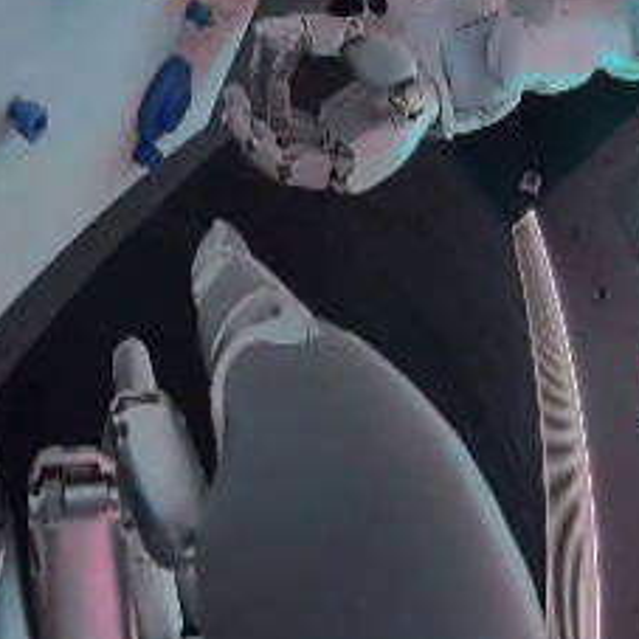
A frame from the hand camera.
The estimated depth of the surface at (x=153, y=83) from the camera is 253mm.
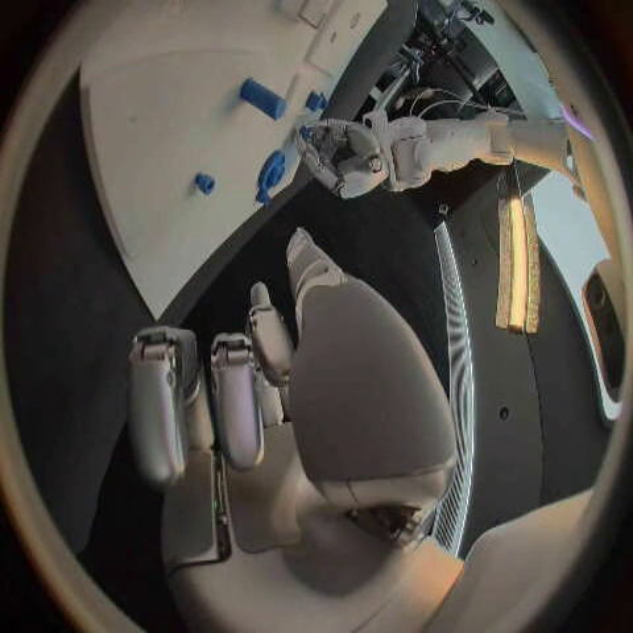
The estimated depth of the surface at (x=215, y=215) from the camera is 203mm.
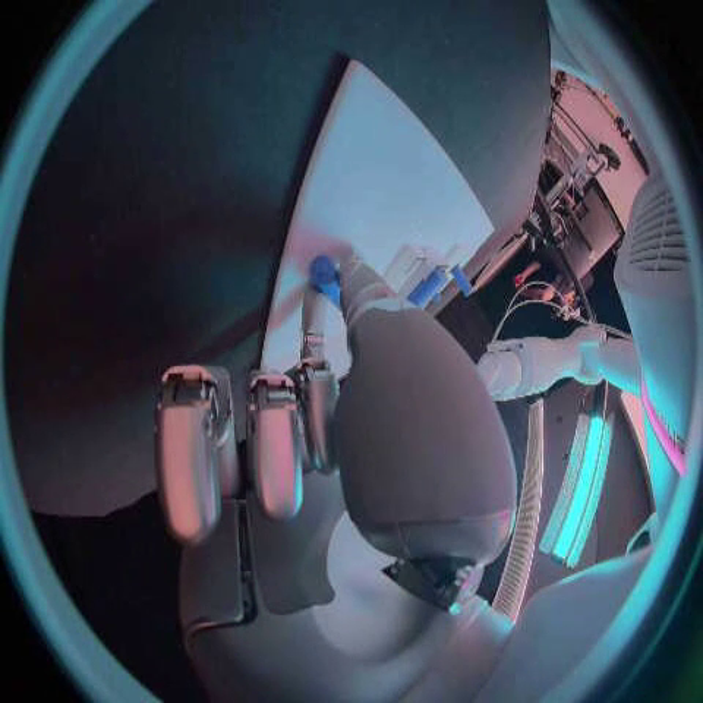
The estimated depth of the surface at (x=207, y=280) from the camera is 78mm.
